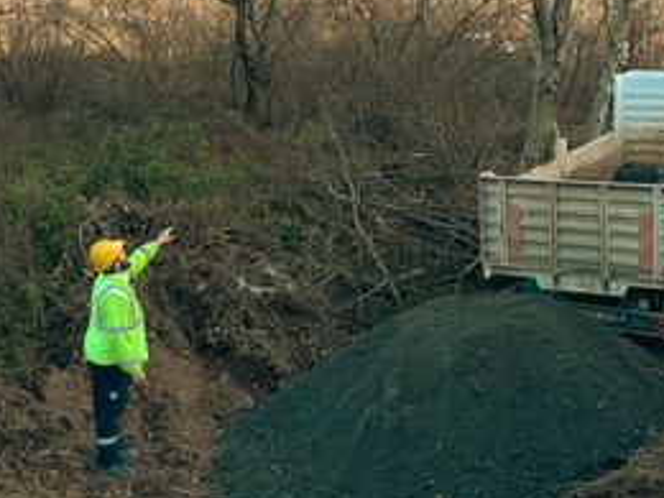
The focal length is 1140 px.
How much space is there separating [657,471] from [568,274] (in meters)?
4.16

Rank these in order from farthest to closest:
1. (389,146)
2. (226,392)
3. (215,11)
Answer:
1. (215,11)
2. (389,146)
3. (226,392)

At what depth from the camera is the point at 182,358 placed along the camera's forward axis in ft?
33.9

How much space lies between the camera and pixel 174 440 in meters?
9.25

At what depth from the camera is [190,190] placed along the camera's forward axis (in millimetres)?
12751

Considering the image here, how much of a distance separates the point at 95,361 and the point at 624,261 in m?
4.76

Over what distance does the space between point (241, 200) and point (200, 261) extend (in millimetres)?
1806

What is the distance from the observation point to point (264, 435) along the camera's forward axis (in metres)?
9.23

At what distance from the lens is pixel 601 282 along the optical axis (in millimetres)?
10528

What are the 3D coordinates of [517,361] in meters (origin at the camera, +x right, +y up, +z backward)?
(1.40, -0.86, -8.59)

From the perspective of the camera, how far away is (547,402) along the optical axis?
329 inches

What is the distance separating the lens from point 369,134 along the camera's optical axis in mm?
16474

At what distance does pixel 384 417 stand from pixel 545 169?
4.18m

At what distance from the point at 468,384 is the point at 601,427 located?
3.41ft

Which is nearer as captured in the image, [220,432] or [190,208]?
[220,432]

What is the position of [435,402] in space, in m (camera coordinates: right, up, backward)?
(0.75, -1.11, -8.29)

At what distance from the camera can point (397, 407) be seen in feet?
27.5

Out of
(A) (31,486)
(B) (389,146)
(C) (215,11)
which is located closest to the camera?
(A) (31,486)

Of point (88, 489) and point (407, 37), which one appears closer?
point (88, 489)

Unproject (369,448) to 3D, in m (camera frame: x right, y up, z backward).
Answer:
(0.27, -1.42, -8.23)

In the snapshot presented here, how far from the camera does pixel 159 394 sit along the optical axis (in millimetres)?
9715

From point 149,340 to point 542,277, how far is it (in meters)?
3.66

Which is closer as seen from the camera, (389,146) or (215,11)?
(389,146)
